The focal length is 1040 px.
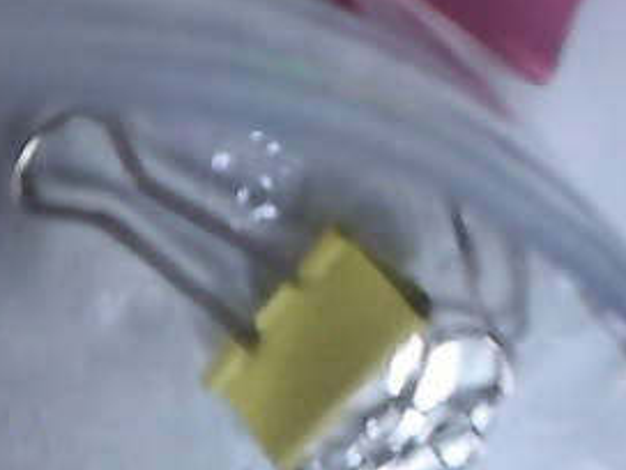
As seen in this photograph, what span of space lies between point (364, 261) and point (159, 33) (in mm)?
36

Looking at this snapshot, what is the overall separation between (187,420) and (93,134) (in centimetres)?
4.1

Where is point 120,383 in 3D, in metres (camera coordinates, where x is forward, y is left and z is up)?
(0.137, 0.025, -0.019)

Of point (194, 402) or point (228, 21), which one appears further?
point (194, 402)

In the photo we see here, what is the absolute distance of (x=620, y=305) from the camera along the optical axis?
0.464 feet

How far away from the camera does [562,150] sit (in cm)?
13.2

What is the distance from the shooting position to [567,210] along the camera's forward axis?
135 mm

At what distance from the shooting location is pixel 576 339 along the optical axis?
0.14m

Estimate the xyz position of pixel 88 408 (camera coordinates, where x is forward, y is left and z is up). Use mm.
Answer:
(138, 29, -22)

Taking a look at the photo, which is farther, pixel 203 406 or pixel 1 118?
pixel 203 406

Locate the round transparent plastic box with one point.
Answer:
[617,314]

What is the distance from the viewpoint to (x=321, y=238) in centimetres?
12.9

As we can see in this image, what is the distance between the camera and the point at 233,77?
12.2 centimetres

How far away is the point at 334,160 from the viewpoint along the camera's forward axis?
0.419ft

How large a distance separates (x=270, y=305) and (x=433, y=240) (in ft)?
0.07

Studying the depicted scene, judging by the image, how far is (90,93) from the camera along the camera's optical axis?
12.1cm
